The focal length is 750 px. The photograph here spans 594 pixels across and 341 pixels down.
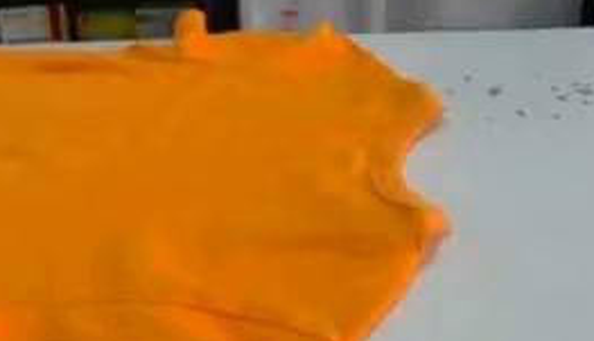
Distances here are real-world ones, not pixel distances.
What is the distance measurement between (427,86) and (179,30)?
23.6cm

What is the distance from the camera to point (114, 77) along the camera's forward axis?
1.991ft

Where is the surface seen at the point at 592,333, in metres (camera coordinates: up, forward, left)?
(-0.064, 0.310, -0.113)

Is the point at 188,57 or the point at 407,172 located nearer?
the point at 407,172

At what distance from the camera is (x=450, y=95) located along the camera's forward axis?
550 mm

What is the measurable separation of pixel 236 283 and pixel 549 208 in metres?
0.169

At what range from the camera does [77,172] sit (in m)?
0.451

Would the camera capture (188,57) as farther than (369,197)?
Yes

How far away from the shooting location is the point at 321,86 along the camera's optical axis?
0.569 m

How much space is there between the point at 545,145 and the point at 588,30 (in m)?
0.243

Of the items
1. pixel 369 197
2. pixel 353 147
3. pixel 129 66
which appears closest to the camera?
pixel 369 197

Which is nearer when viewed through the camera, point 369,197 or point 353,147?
point 369,197

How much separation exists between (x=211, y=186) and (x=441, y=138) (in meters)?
0.149

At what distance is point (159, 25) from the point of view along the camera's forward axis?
1885 mm

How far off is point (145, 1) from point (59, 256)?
1.688 meters

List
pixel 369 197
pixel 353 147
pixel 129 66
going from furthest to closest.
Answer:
pixel 129 66
pixel 353 147
pixel 369 197

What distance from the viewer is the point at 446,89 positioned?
564mm

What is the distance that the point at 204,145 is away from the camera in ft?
1.582

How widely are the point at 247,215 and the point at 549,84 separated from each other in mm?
274

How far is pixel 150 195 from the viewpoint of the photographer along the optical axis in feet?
1.379

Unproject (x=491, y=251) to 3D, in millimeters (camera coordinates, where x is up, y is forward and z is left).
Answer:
(-39, 365, -87)

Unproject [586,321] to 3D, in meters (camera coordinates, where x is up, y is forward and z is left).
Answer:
(-0.061, 0.318, -0.113)

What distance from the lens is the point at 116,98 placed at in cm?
56.3
